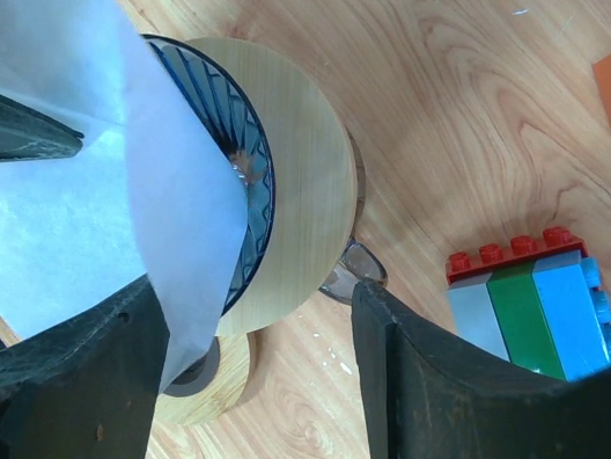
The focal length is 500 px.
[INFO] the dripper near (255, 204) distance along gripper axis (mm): 20
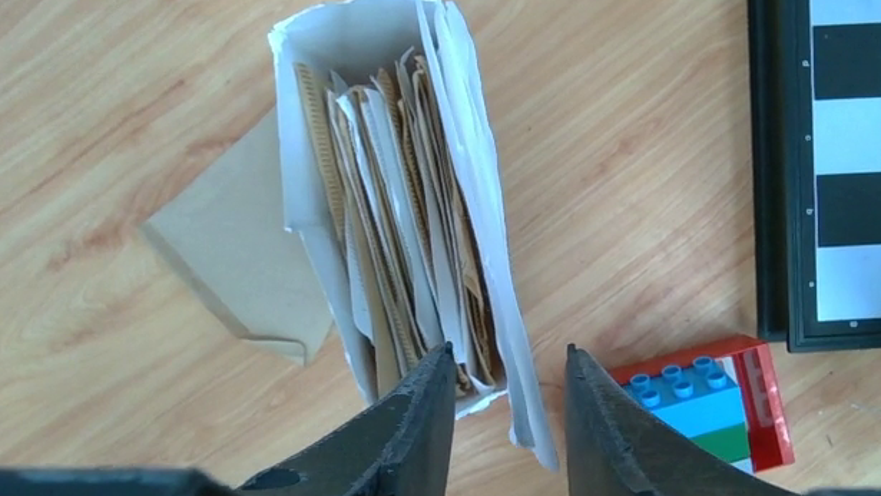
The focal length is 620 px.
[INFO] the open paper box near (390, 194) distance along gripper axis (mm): 79
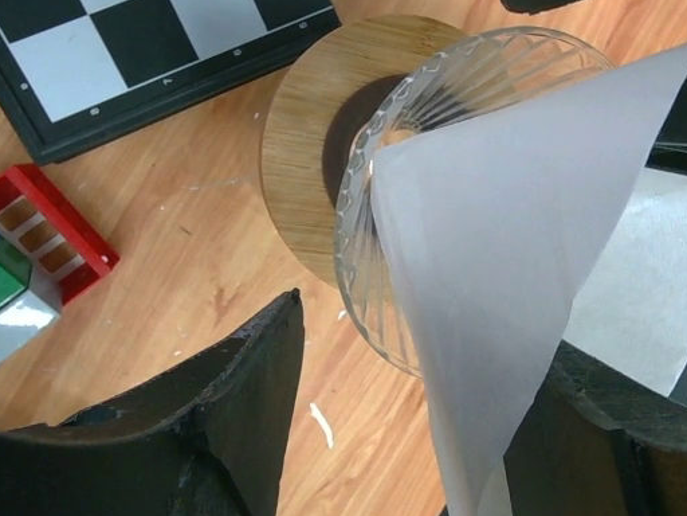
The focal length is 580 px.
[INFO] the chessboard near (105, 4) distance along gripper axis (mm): 163
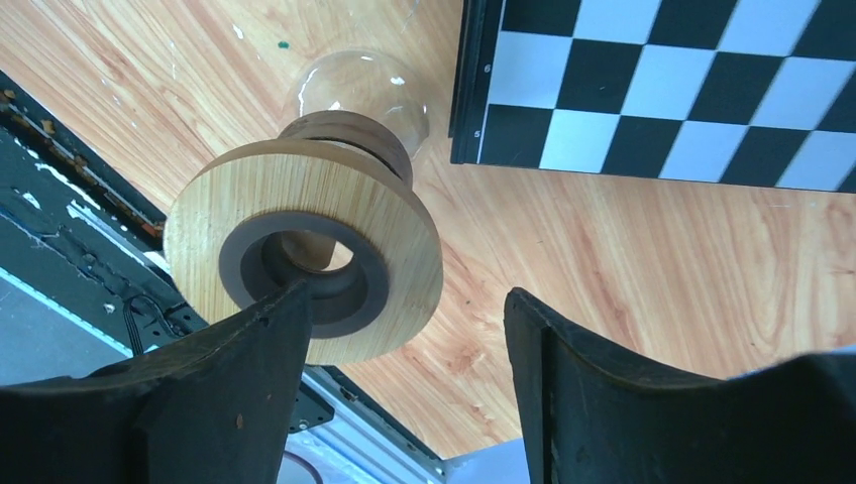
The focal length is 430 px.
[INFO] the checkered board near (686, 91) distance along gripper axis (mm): 119
